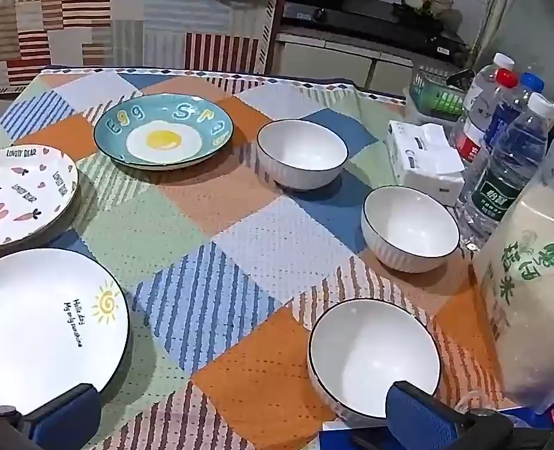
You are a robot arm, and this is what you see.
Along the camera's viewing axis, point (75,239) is 0.478 m out.
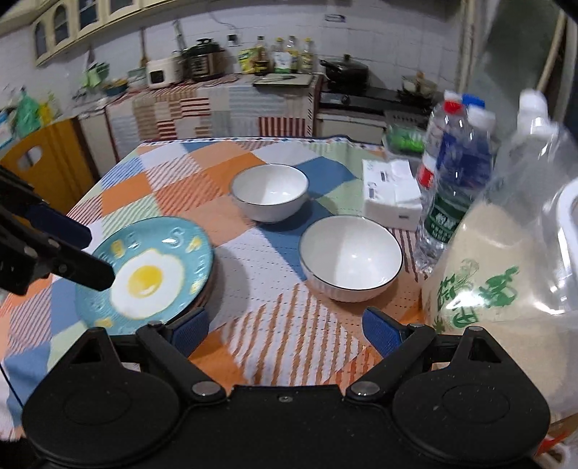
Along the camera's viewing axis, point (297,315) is 0.306 m out.
